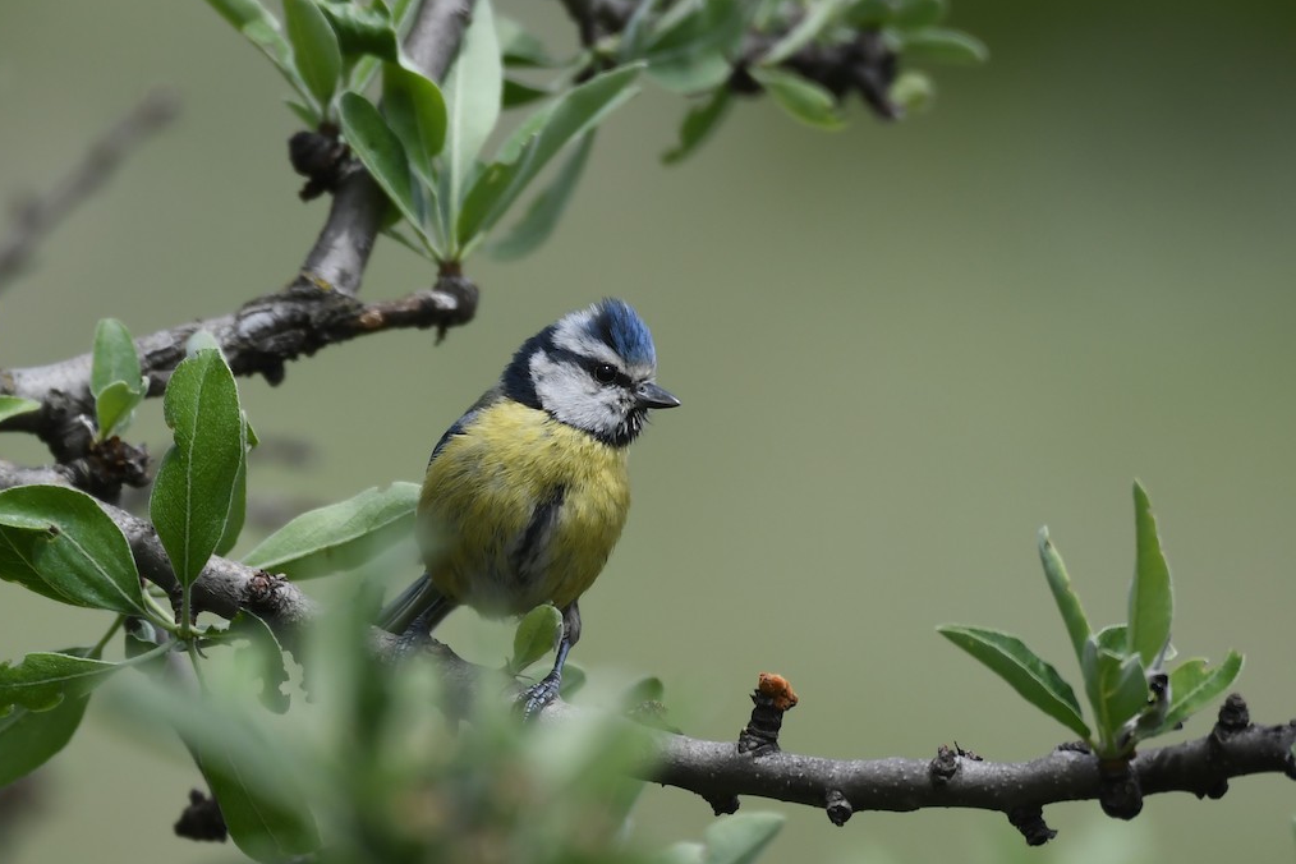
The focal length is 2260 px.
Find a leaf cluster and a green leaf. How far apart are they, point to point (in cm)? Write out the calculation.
Leaf cluster: at (1111, 655), depth: about 44.1 cm
Green leaf: at (197, 464), depth: about 46.8 cm
Offset across the image: about 18.6 cm
Depth offset = 46.8 - 44.1 = 2.7 cm
Distance = sqrt(offset across the image^2 + depth offset^2) = sqrt(18.6^2 + 2.7^2) = 18.8 cm
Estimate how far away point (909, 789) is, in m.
0.437
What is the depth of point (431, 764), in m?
0.359
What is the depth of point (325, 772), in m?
0.359
